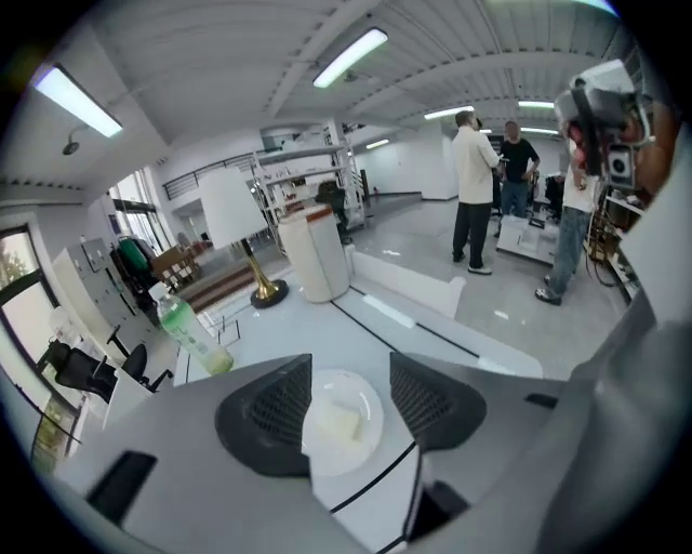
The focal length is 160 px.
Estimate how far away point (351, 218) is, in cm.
354.0
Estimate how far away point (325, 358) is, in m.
0.285
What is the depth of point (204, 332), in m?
0.242
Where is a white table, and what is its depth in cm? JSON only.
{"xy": [270, 331], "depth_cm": 36.9}
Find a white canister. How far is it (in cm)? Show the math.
Position in the image: (317, 254)
Opposite edges: (290, 262), (341, 247)
Apparent size = sqrt((341 - 290)**2 + (262 - 247)**2) = 53 px
Actual size ~ 12.9 cm
Depth = focal length * actual size / apparent size = 160 * 12.9 / 53 = 38.9 cm
